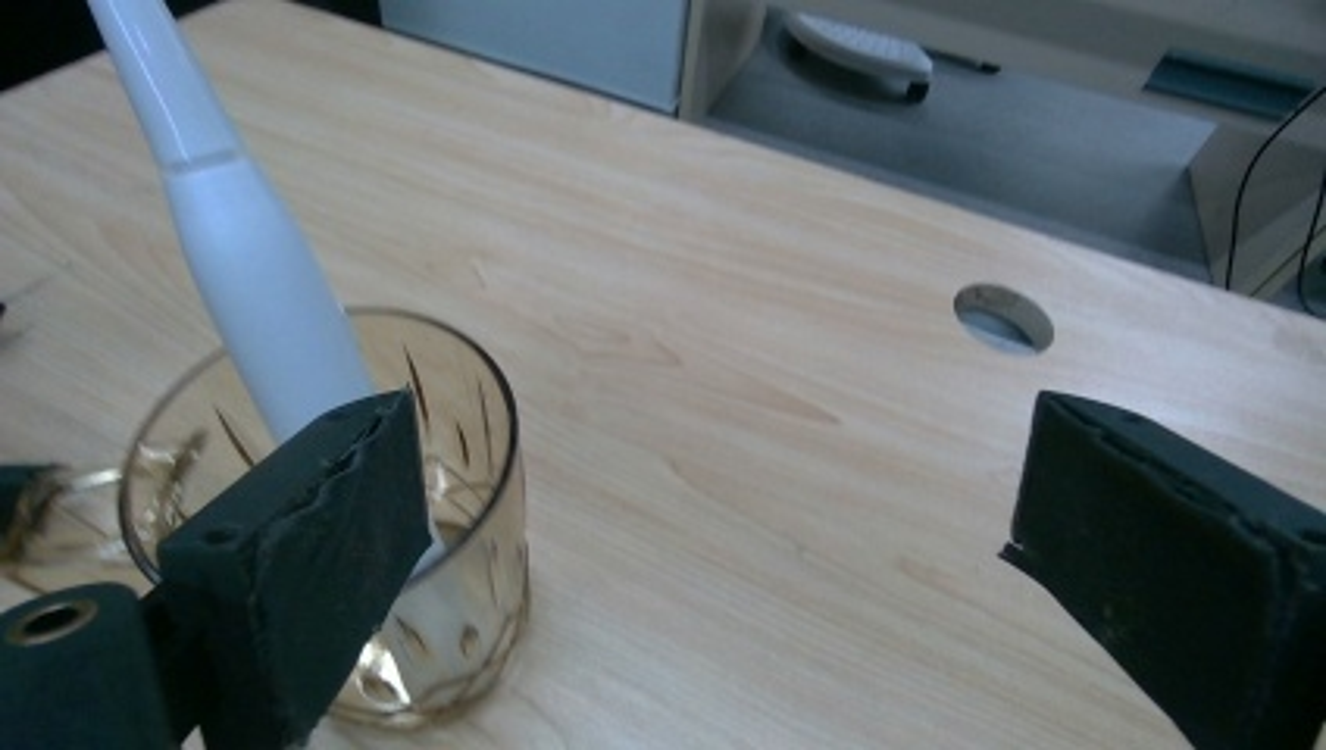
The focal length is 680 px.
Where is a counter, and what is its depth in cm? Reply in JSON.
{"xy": [752, 407], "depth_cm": 28.5}
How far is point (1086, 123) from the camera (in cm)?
162.6
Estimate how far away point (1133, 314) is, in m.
0.347
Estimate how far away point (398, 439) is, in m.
0.086
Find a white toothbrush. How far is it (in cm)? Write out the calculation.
Pixel: (248, 295)
Endpoints: (176, 226), (265, 182)
Size in pixels = √((265 − 176)² + (226 − 182)²) = 99 px
True size ≈ 1.8 cm
Distance from the camera = focal length × true size / size in pixels = 680 × 1.8 / 99 = 12.4 cm
